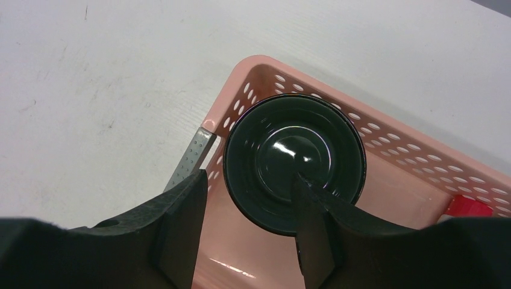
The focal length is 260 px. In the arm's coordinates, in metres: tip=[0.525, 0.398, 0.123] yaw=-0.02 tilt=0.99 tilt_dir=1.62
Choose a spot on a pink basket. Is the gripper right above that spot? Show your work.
Pink basket: pixel (421, 173)
Where the gripper would land: (252, 175)
Error right in the picture ~ 0.136 m
Error up in the picture ~ 0.002 m
Picture right, in the arm's axes = (cos(yaw), sin(yaw)) = (cos(-0.02), sin(-0.02)) = (1.000, -0.020)
Picture up, in the arm's axes = (-sin(yaw), cos(yaw)) = (0.020, 1.000)
Move = error right * picture right + error up * picture up = 0.136 * (1.000, -0.020) + 0.002 * (0.020, 1.000) = (0.136, -0.001) m
Target = tip + move = (0.525, 0.398) + (0.136, -0.001) = (0.661, 0.397) m
Distance to move = sqrt(0.136**2 + (-0.001)**2) = 0.136 m
Lined up (within 0.02 m)? 0.136 >= 0.02, so no
